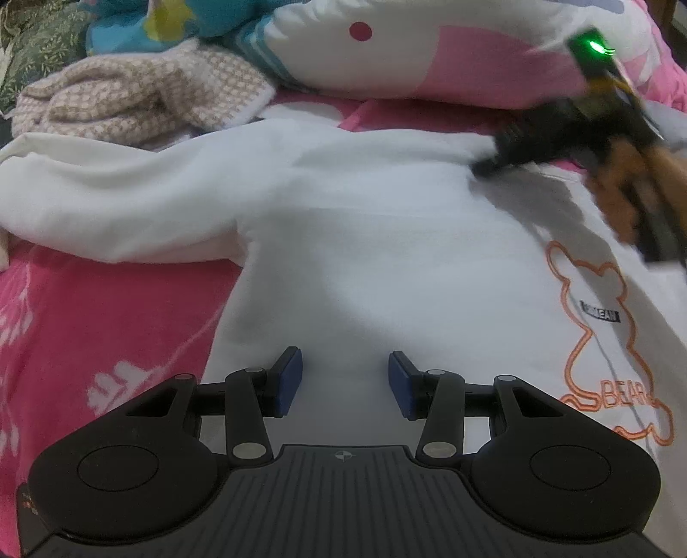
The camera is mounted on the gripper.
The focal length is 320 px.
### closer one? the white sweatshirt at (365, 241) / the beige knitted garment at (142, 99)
white sweatshirt

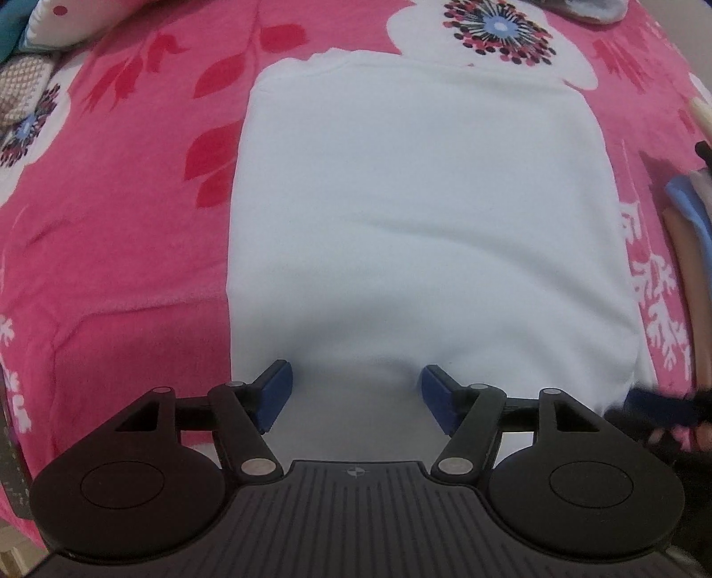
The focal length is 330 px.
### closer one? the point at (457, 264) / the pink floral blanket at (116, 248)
point at (457, 264)

